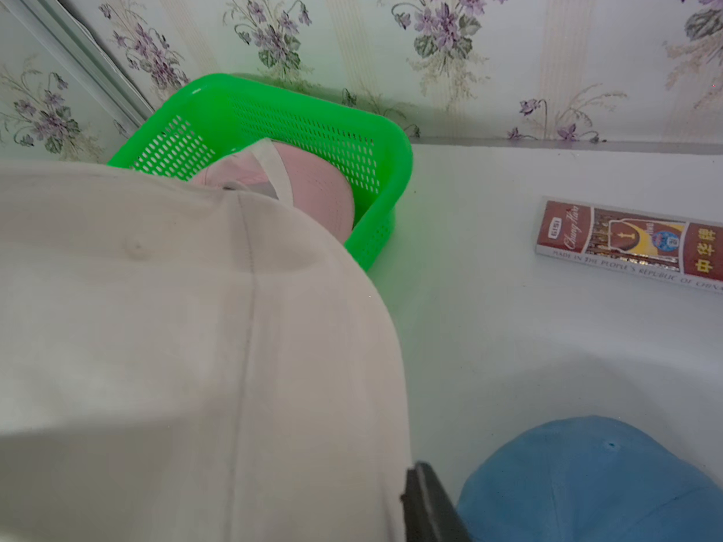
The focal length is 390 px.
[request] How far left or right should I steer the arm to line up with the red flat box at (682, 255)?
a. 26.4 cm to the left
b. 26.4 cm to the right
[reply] b
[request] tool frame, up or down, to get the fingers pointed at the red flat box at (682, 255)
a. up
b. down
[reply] b
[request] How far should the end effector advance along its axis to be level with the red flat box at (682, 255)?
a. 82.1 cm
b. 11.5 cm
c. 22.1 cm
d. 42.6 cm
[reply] c
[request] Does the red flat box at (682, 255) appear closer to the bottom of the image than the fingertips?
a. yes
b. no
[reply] b
